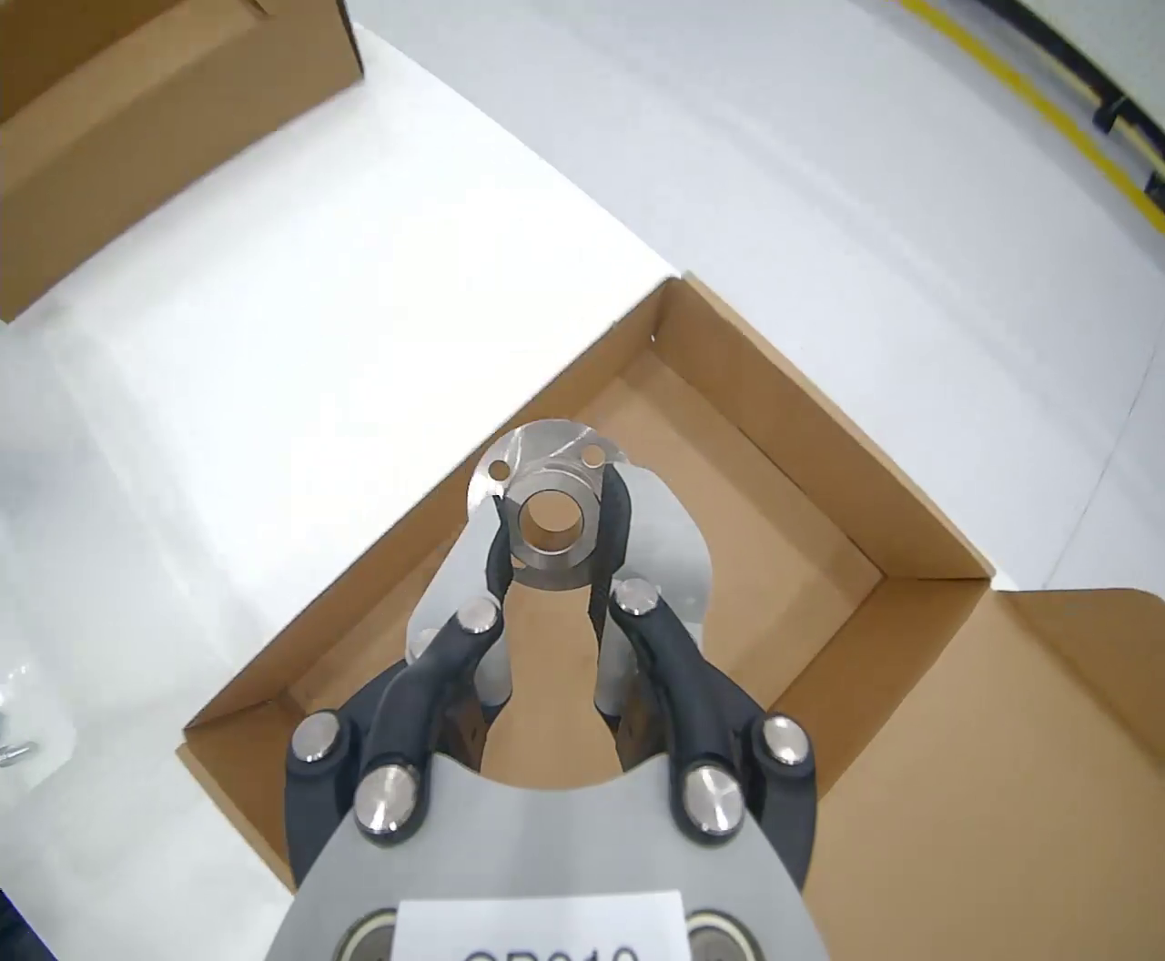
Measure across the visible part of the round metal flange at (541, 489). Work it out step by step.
Physical size ≈ 4.9 cm
Edges: (515, 578), (563, 419)
Apparent size = √((563 − 515)² + (578 − 419)²) = 166 px
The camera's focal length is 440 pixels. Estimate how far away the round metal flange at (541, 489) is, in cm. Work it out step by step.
Distance from the camera = focal length × physical size ÷ apparent size = 440 × 4.9 ÷ 166 = 13.0 cm
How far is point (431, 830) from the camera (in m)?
0.06
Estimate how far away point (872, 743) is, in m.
0.17
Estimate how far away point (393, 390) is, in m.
0.27
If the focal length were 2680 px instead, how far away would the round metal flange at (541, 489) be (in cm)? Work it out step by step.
Distance from the camera = focal length × physical size ÷ apparent size = 2680 × 4.9 ÷ 166 = 79.1 cm
